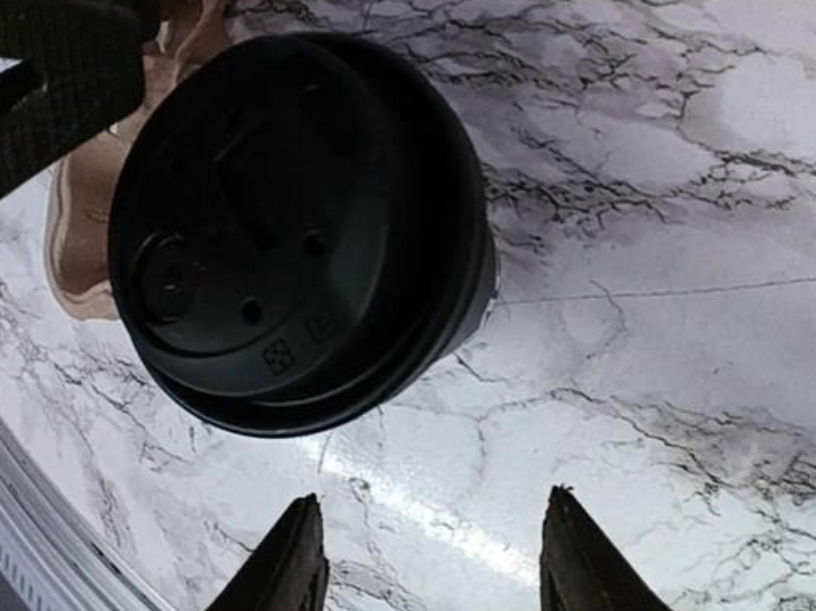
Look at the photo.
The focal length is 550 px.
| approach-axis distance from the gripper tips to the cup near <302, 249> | 2.4 cm. |
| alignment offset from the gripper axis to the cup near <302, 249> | 2.3 cm left, then 4.5 cm up. |
